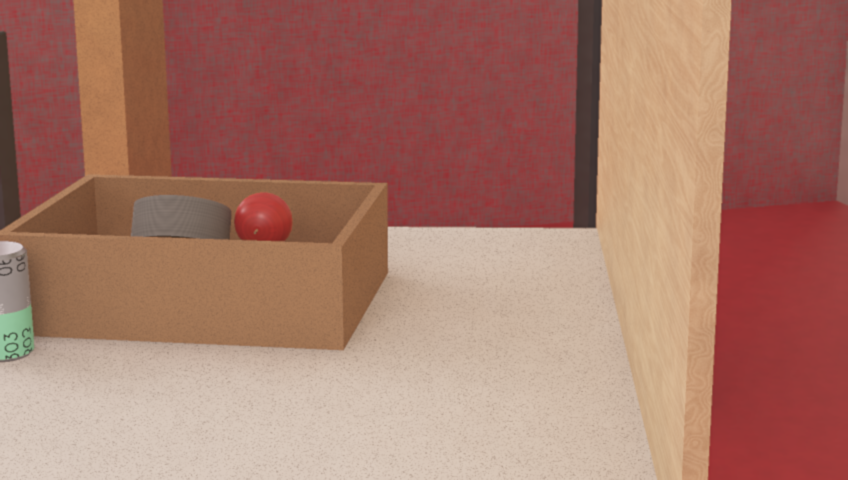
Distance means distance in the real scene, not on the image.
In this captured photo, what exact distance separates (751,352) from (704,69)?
289.1 cm

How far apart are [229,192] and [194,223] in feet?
0.785

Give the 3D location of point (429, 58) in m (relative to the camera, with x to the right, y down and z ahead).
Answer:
(0.018, -0.578, 4.858)

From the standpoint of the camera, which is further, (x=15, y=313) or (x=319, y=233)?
(x=319, y=233)

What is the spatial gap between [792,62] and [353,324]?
378.0 cm

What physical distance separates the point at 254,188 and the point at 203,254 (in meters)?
0.287

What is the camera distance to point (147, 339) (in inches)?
68.27

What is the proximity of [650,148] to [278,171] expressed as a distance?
135.05 inches

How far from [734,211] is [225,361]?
3822 mm

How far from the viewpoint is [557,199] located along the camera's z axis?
510.9 cm

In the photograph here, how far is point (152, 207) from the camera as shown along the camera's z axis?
1.748 meters

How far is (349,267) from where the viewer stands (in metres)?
1.720

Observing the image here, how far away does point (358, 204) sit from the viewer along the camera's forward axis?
195.6cm

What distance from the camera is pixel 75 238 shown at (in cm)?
171.3

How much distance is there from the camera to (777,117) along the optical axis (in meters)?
5.259

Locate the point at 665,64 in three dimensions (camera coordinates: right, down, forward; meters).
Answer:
(0.211, -0.153, 1.334)

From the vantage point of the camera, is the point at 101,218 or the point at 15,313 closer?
the point at 15,313

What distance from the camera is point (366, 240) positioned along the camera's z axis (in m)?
1.822

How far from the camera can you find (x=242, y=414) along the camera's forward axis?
1530 mm

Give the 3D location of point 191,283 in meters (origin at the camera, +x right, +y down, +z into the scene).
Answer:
(-0.260, 0.049, 1.708)
